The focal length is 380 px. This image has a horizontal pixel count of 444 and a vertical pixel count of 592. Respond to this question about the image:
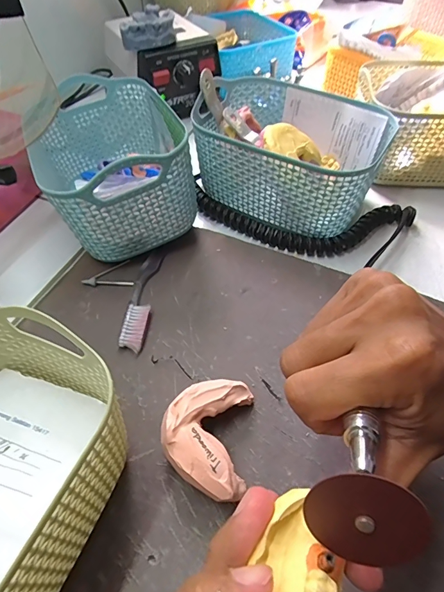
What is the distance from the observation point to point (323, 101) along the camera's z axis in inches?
14.31

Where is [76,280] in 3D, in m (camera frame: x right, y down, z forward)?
(-0.122, -0.013, 0.321)

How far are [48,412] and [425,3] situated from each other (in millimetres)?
764

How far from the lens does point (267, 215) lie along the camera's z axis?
13.88 inches

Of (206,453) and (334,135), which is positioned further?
(334,135)

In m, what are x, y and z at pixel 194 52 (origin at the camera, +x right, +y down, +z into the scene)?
(-0.031, -0.277, 0.437)

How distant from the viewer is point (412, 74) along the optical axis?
41.4cm

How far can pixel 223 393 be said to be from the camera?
0.236 meters

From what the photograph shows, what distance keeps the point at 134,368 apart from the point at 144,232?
108mm

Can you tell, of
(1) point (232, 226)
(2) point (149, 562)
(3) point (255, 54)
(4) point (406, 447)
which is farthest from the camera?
(3) point (255, 54)

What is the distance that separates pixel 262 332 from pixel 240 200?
136mm

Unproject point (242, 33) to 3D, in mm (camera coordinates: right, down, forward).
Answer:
(32, -399, 580)

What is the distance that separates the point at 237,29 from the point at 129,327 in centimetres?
53.0

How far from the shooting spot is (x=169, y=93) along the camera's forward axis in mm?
461

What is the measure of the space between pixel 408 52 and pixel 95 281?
16.40 inches

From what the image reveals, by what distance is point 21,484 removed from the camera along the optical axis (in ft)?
0.609

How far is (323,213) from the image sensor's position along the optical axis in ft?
1.049

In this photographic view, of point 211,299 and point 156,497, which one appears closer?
point 156,497

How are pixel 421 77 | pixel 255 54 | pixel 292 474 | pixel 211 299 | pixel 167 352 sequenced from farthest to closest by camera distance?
pixel 255 54 → pixel 421 77 → pixel 211 299 → pixel 167 352 → pixel 292 474

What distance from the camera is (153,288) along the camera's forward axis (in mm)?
318

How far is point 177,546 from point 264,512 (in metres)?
0.111

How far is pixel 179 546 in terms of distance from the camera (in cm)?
20.8

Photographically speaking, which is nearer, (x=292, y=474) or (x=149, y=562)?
(x=149, y=562)
